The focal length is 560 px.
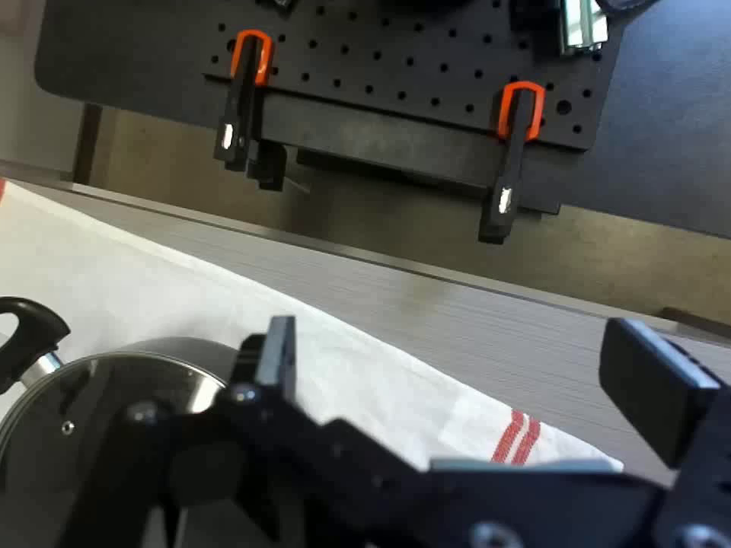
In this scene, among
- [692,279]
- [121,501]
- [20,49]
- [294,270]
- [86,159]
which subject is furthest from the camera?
[86,159]

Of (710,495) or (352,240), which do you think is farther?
(352,240)

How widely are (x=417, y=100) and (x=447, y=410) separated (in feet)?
0.789

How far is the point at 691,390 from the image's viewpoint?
0.127 metres

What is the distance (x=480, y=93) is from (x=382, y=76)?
7.1cm

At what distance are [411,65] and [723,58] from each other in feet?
0.691

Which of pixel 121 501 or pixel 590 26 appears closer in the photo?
pixel 121 501

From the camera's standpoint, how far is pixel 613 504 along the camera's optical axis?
3.62 inches

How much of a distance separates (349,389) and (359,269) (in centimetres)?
9.9

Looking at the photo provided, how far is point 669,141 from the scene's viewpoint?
1.308 ft

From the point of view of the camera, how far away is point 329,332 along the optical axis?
1.508ft

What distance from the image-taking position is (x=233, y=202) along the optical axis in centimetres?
130.5

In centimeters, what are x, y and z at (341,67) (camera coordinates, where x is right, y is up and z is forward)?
(-1.8, 15.2, 41.0)

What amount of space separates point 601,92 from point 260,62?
24.1 cm

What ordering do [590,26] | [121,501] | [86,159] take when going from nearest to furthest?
[121,501] → [590,26] → [86,159]

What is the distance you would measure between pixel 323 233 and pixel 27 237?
2.665 feet

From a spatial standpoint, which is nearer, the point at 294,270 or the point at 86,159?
the point at 294,270

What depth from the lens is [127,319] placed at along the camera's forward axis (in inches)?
19.06

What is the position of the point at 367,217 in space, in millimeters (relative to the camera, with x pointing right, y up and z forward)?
(3, 128, 1260)

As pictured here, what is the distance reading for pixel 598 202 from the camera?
40.6 centimetres

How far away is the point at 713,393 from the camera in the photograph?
0.408ft

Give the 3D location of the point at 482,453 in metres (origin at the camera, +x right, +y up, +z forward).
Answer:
(0.093, -0.143, 0.450)

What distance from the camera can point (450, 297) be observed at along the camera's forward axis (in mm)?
445
